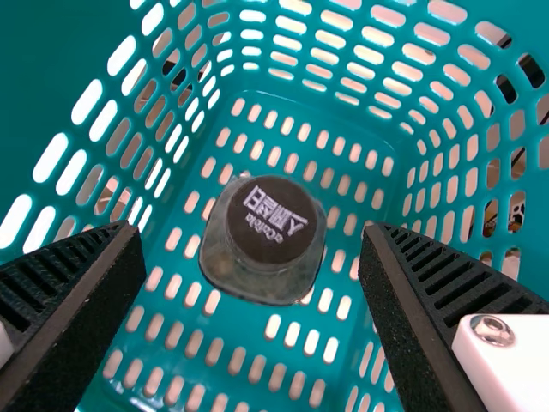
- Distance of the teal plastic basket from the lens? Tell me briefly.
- Roughly 11.4 in from the viewpoint.
